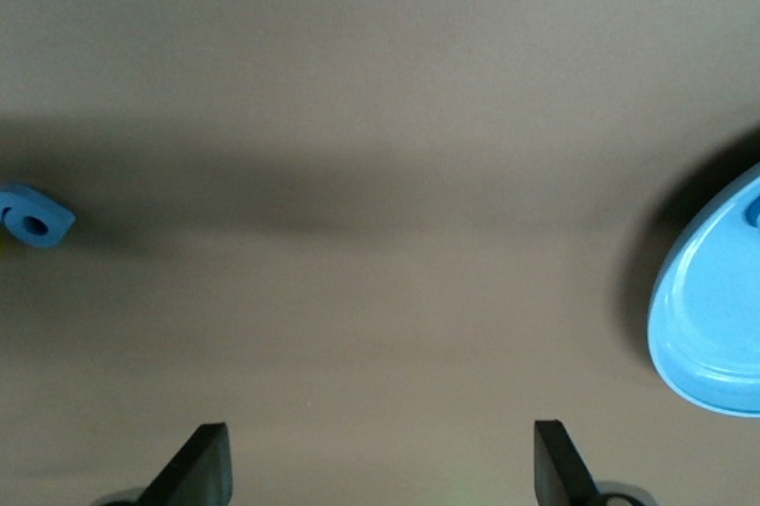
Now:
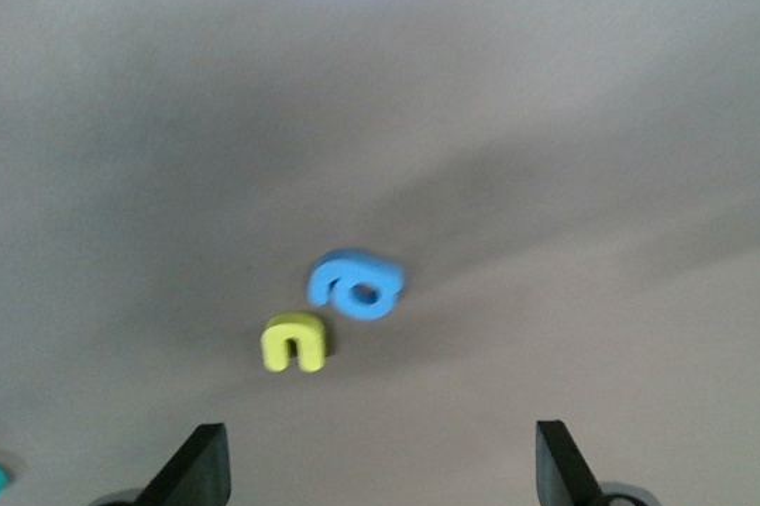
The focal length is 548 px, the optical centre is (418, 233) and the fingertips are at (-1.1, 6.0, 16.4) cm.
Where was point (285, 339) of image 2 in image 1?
out of view
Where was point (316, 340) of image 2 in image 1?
out of view
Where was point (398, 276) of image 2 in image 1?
[65, 221]
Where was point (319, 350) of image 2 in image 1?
out of view
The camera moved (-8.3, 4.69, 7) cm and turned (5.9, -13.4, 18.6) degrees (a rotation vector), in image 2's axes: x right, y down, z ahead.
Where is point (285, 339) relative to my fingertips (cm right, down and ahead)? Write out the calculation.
In image 1: out of view, so can't triangulate
Depth by eye ≈ 21.8 cm
Right of the camera = (x − centre x) × depth ÷ focal length = (285 − 418) × 21.8 ÷ 548 = -5.3 cm
Down from the camera = (y − centre y) × depth ÷ focal length = (339 − 233) × 21.8 ÷ 548 = 4.2 cm
From the fingertips = (right, down, depth) − fingertips = (-5.3, 4.2, 21.8) − (-1.1, 6.0, 16.4) = (-4.2, -1.8, 5.4) cm
Is that point where the fingertips would close? no
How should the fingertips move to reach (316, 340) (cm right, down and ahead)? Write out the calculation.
In image 1: out of view, so can't triangulate
Depth by eye ≈ 21.8 cm
Right of the camera = (x − centre x) × depth ÷ focal length = (316 − 418) × 21.8 ÷ 548 = -4.1 cm
Down from the camera = (y − centre y) × depth ÷ focal length = (340 − 233) × 21.8 ÷ 548 = 4.3 cm
From the fingertips = (right, down, depth) − fingertips = (-4.1, 4.3, 21.8) − (-1.1, 6.0, 16.4) = (-3.0, -1.7, 5.4) cm
Is that point where the fingertips would close? no
